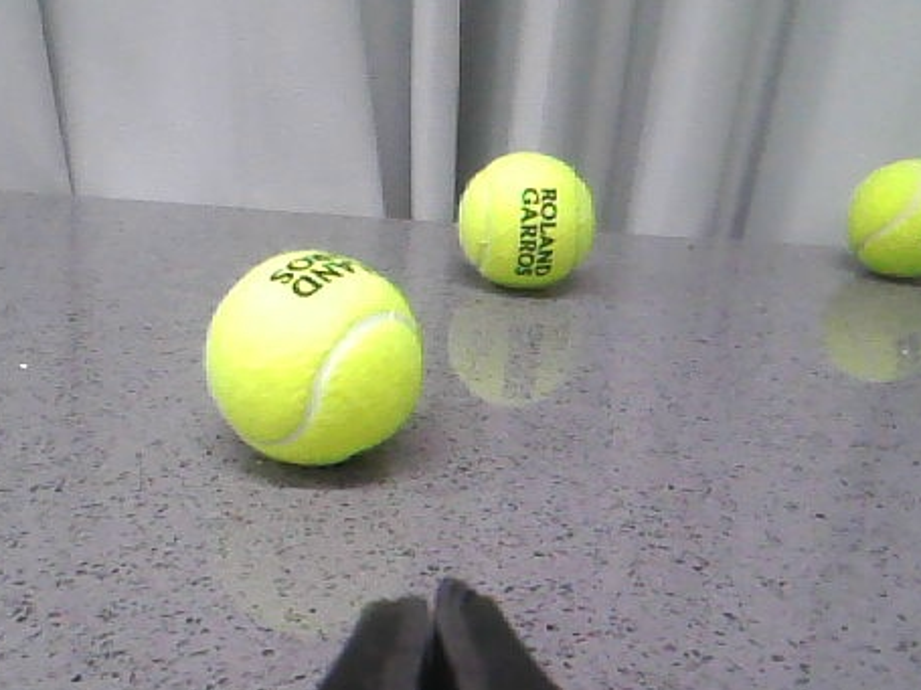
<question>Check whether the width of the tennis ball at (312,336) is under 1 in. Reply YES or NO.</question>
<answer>NO</answer>
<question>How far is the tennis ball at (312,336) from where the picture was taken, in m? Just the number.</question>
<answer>0.285</answer>
